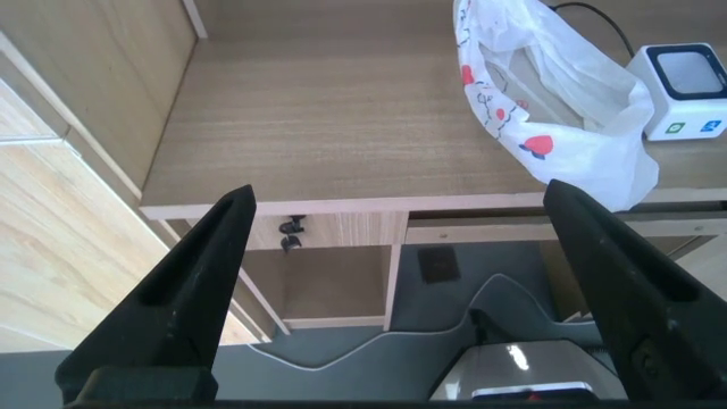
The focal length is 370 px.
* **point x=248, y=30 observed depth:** 24.4 inches
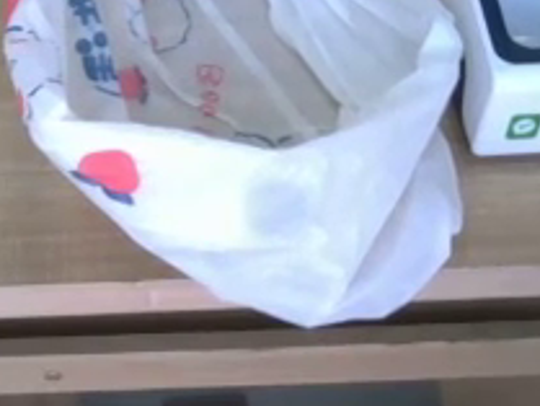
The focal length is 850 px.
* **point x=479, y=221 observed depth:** 18.7 inches
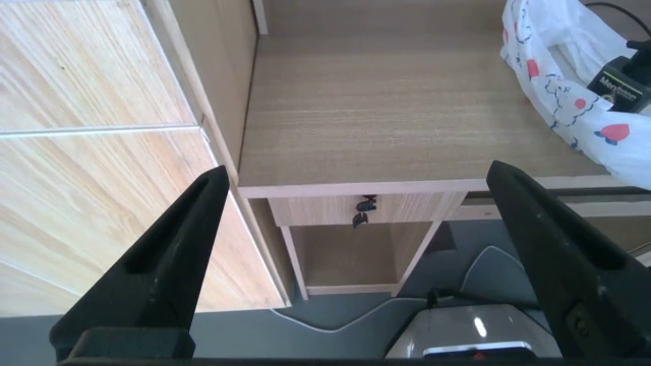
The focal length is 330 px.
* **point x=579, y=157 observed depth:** 17.8 inches
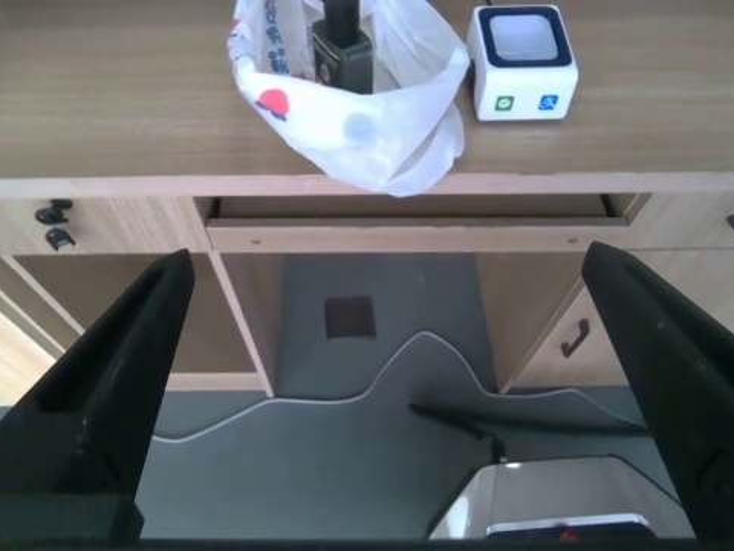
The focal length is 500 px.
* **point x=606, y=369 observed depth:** 40.2 inches
